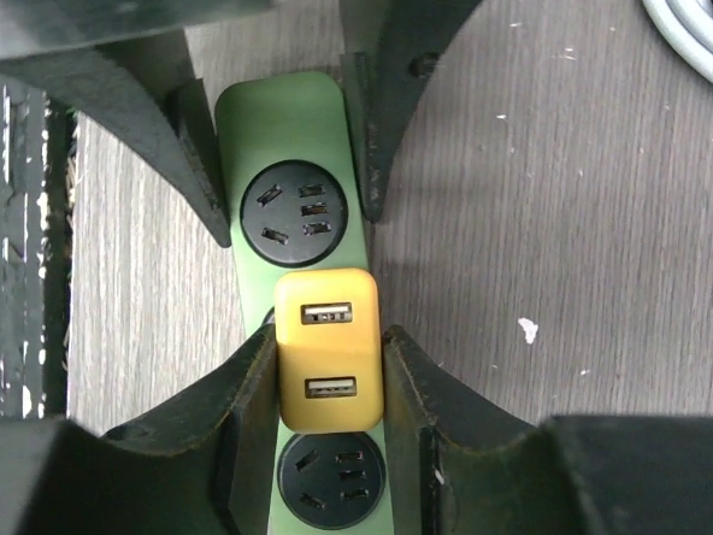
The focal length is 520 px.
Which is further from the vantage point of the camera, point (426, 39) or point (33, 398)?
point (33, 398)

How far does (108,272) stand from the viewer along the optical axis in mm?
216

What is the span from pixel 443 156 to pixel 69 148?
0.511 ft

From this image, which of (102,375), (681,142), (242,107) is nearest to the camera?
(242,107)

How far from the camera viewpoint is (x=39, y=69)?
0.094 meters

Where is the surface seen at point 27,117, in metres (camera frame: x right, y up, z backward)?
(-0.139, 0.064, -0.215)

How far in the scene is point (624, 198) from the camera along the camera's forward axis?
201 mm

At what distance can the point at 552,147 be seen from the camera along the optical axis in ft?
0.660

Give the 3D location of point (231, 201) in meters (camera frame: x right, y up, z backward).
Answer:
(-0.043, 0.022, -0.177)

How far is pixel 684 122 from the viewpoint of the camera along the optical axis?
0.197 m

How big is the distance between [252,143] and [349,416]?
10.0 centimetres

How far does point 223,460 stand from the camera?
0.070 m

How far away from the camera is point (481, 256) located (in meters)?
0.206

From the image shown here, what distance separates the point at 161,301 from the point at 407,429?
0.161 meters

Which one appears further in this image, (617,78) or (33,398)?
(33,398)

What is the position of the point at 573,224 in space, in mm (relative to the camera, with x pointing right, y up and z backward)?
(83, 16, -202)

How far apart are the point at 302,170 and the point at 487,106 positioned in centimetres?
7.9

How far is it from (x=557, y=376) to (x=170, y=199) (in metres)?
0.171

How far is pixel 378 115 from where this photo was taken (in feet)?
0.455

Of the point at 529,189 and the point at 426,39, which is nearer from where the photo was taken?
the point at 426,39

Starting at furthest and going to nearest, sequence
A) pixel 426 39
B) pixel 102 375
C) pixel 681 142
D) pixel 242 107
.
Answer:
pixel 102 375, pixel 681 142, pixel 242 107, pixel 426 39

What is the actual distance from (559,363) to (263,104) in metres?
0.148

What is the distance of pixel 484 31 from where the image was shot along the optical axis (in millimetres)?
200
